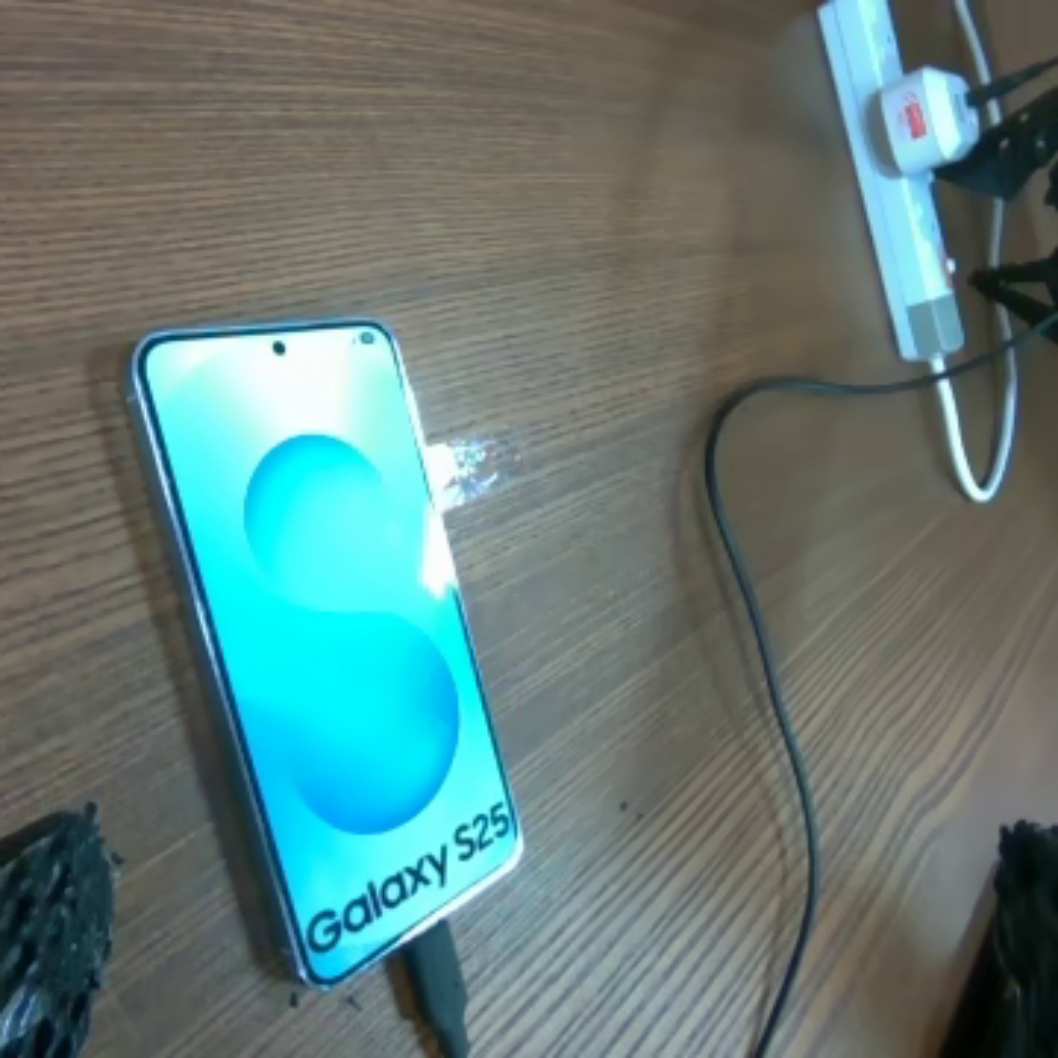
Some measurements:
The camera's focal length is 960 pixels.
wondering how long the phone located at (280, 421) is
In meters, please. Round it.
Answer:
0.14 meters
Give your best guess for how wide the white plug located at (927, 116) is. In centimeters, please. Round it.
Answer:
5 centimeters
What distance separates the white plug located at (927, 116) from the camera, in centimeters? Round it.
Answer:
49 centimeters
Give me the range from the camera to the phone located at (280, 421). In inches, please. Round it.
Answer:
9 inches
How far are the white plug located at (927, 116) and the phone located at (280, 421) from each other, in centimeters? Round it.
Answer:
42 centimeters
